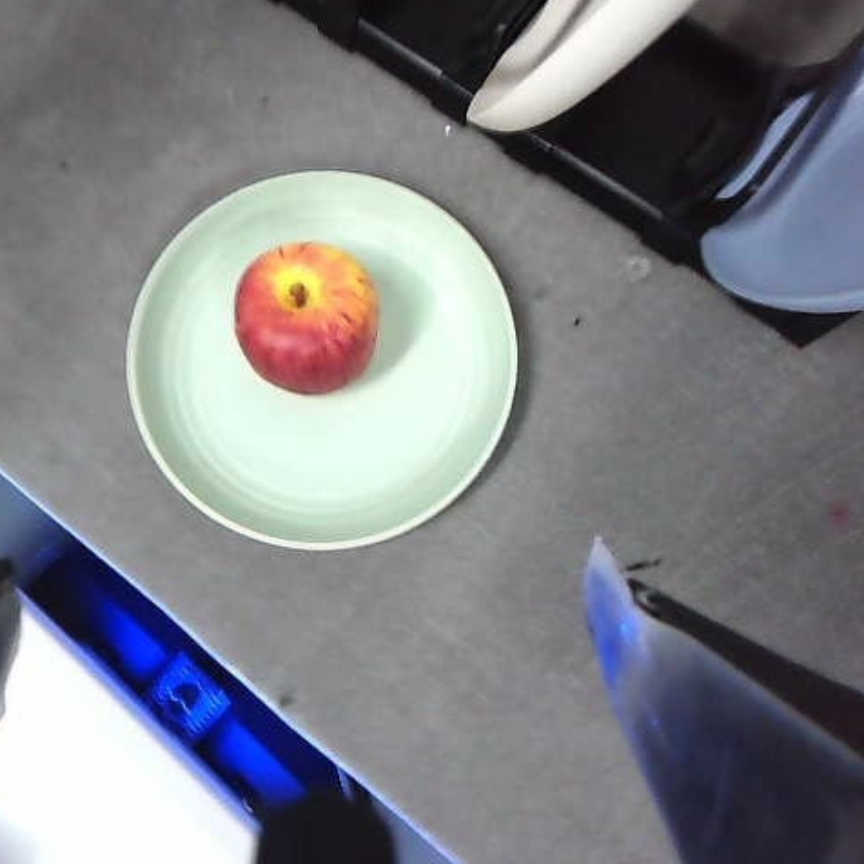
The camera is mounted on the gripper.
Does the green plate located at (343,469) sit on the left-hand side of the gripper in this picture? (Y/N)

N

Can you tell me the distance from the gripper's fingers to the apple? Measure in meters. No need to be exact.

about 0.26 metres

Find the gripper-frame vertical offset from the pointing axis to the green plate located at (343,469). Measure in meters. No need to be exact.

down: 0.10 metres

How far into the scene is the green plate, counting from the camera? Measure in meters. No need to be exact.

about 0.42 metres

